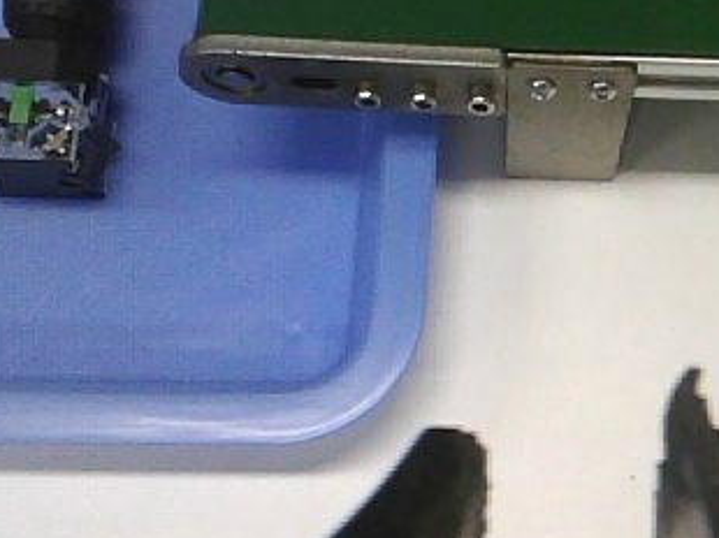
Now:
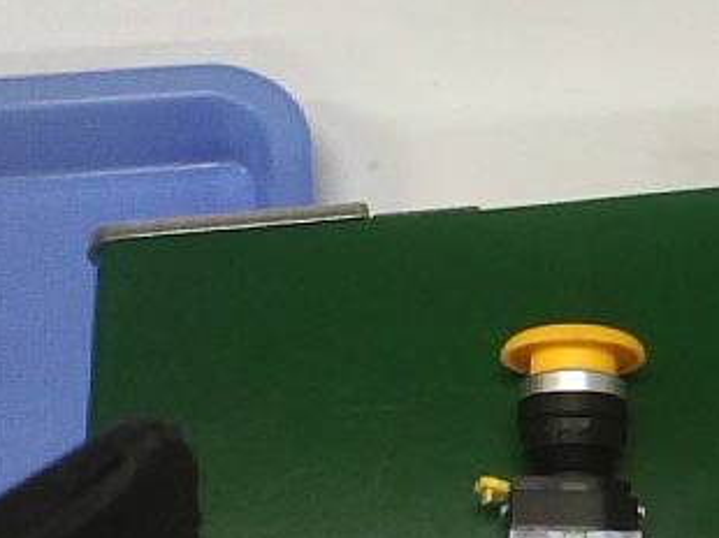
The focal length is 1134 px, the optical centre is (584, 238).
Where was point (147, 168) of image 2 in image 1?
out of view
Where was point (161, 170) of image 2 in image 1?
out of view
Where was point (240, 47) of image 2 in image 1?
out of view
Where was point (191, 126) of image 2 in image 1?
out of view
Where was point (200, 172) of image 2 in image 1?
out of view
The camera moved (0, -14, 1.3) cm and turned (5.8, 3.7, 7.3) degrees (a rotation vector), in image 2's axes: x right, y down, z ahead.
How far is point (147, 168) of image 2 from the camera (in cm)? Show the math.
Match in image 1: out of view, so can't triangulate
Depth ≈ 40.7 cm
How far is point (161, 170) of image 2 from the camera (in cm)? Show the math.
Match in image 1: out of view, so can't triangulate
Depth ≈ 40.7 cm
